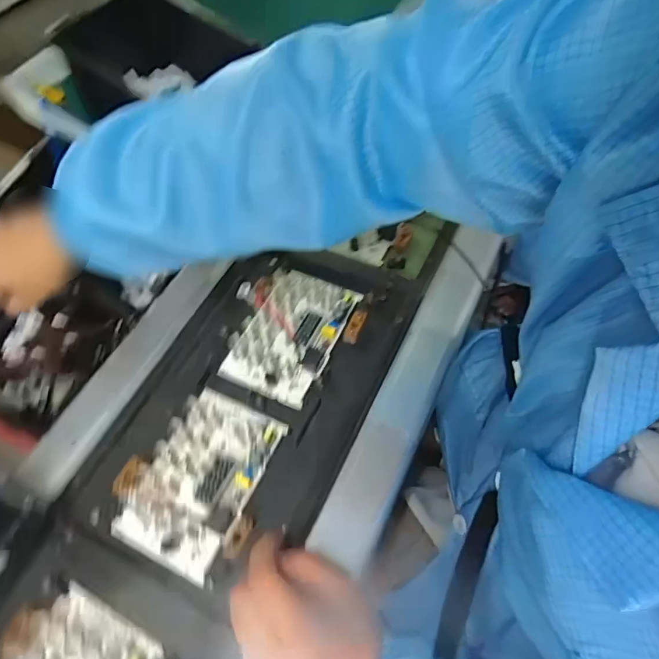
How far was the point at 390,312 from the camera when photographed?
0.457 m

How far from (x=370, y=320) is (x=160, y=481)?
0.238 metres

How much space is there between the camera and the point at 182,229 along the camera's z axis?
1.088ft

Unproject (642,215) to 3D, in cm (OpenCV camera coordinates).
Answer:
(13.6, -4.9, 20.2)

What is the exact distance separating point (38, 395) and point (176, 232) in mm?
303

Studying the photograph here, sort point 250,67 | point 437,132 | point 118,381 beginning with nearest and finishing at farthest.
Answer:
point 437,132
point 250,67
point 118,381

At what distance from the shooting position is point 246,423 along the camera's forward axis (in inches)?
15.81

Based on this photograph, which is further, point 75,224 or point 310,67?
point 75,224

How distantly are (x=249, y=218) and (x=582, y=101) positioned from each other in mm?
210

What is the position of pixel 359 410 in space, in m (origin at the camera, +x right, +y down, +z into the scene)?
(0.026, 0.072, 0.404)

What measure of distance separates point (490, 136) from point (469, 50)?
0.143ft

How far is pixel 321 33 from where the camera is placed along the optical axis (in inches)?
11.32

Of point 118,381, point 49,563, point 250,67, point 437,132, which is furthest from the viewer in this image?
point 118,381

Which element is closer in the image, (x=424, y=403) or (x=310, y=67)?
(x=310, y=67)

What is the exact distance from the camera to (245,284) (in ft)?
1.555

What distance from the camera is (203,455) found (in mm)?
387

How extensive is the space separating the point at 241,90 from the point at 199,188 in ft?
0.219

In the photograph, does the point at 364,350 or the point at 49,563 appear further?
the point at 364,350

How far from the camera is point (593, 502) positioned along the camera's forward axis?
0.711 ft

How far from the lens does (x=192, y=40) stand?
0.562m

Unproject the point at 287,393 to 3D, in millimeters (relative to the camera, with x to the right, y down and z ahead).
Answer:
(-39, 60, 421)

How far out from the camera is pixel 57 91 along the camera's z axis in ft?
1.820

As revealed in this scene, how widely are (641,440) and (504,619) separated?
30.6 centimetres
